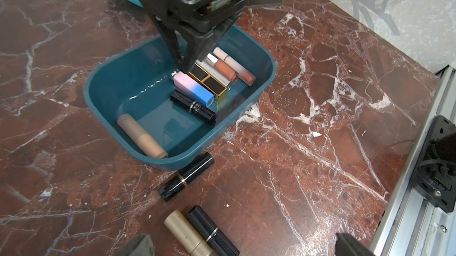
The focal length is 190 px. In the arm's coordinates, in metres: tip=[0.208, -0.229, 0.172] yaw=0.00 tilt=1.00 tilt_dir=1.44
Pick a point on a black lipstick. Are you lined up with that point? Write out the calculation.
Black lipstick: pixel (213, 235)
Where the gripper would land, going straight down: (218, 247)
Offset right in the picture ≈ -0.007 m
Offset up in the picture ≈ 0.012 m
Picture right, in the arm's axes = (cos(yaw), sin(yaw)) = (cos(0.00), sin(0.00)) = (1.000, 0.000)
Picture up, in the arm's axes = (-sin(yaw), cos(yaw)) = (0.000, 1.000)
Move = offset right · picture right + offset up · picture up = -0.007 · (1.000, 0.000) + 0.012 · (0.000, 1.000) = (-0.007, 0.012) m
New position = tip + move = (0.208, -0.229) + (-0.007, 0.012) = (0.201, -0.217) m
Length of the move = √((-0.007)² + 0.012²) = 0.014 m
Lined up (within 0.02 m)? 0.014 < 0.02, so yes
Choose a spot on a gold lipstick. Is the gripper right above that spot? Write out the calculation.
Gold lipstick: pixel (188, 239)
Where the gripper would land, going straight down: (218, 247)
Offset right in the picture ≈ -0.035 m
Offset up in the picture ≈ 0.008 m
Picture right, in the arm's axes = (cos(yaw), sin(yaw)) = (cos(0.00), sin(0.00)) = (1.000, 0.000)
Picture up, in the arm's axes = (-sin(yaw), cos(yaw)) = (0.000, 1.000)
Move = offset right · picture right + offset up · picture up = -0.035 · (1.000, 0.000) + 0.008 · (0.000, 1.000) = (-0.035, 0.008) m
New position = tip + move = (0.208, -0.229) + (-0.035, 0.008) = (0.173, -0.221) m
Length of the move = √((-0.035)² + 0.008²) = 0.036 m
Lined up (within 0.02 m)? 0.036 ≥ 0.02, so no
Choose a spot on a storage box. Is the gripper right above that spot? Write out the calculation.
Storage box: pixel (136, 97)
Where the gripper would land, going straight down: (218, 247)
Offset right in the picture ≈ -0.139 m
Offset up in the picture ≈ 0.197 m
Picture right, in the arm's axes = (cos(yaw), sin(yaw)) = (cos(0.00), sin(0.00)) = (1.000, 0.000)
Picture up, in the arm's axes = (-sin(yaw), cos(yaw)) = (0.000, 1.000)
Move = offset right · picture right + offset up · picture up = -0.139 · (1.000, 0.000) + 0.197 · (0.000, 1.000) = (-0.139, 0.197) m
New position = tip + move = (0.208, -0.229) + (-0.139, 0.197) = (0.069, -0.032) m
Length of the move = √((-0.139)² + 0.197²) = 0.241 m
Lined up (within 0.02 m)? 0.241 ≥ 0.02, so no
